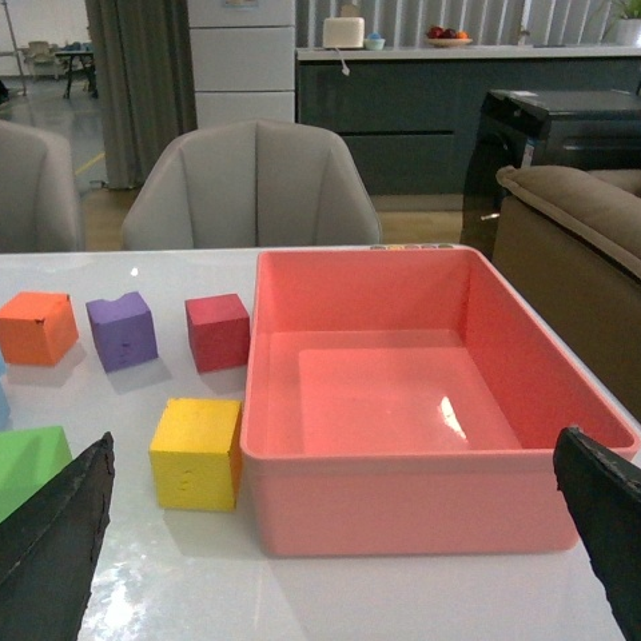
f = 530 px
the red bin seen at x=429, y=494 distance along gripper axis	160 millimetres
lateral correction for the red bin	right
up-down alignment to the red bin, tool frame	188 millimetres down
